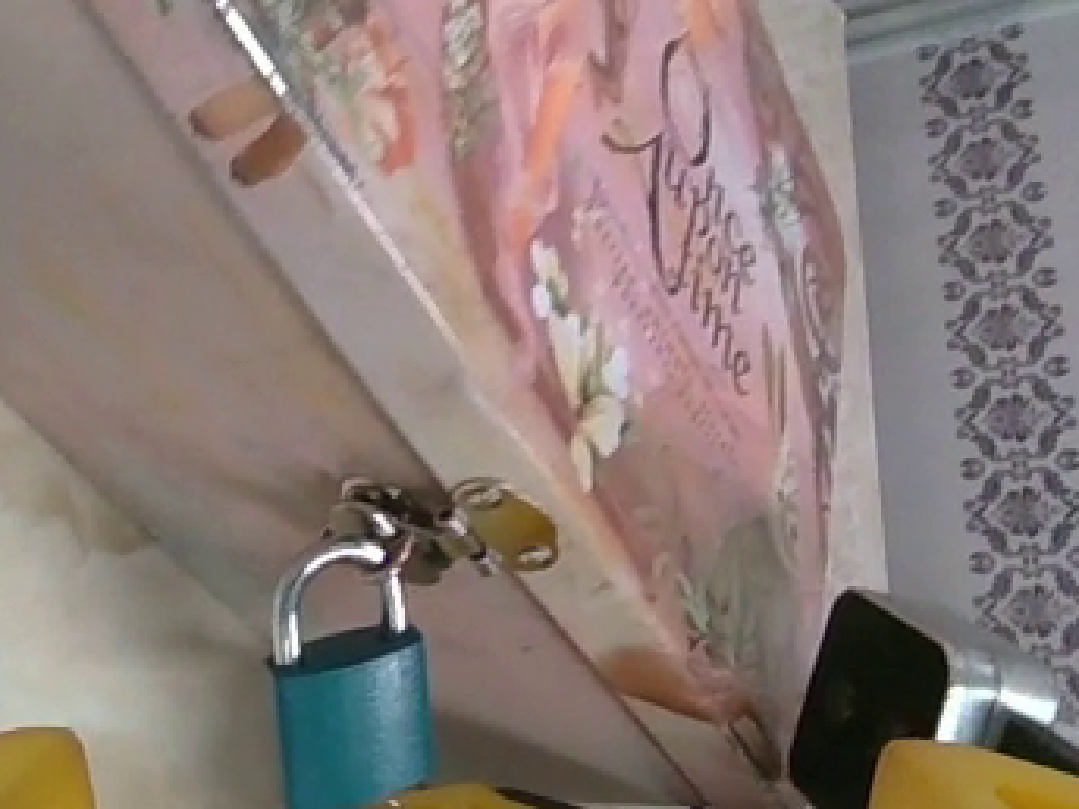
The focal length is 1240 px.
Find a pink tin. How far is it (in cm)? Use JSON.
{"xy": [321, 120], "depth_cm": 14.0}
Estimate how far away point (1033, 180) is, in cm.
80.6
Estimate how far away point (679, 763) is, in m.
0.235
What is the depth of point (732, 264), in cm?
25.6
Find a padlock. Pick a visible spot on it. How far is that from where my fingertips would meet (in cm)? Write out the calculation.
Where the fingertips would meet: at (482, 799), depth ≈ 9.4 cm
Padlock: at (349, 685), depth ≈ 18.4 cm
Forward = object depth - fingertip depth = 18.4 - 9.4 = 9.0 cm
Right of the fingertips ≈ -1.9 cm
Down from the fingertips ≈ 1.6 cm
Distance = √(forward² + right² + down²) = √(9.0² + (-1.9)² + 1.6²) = 9.3 cm
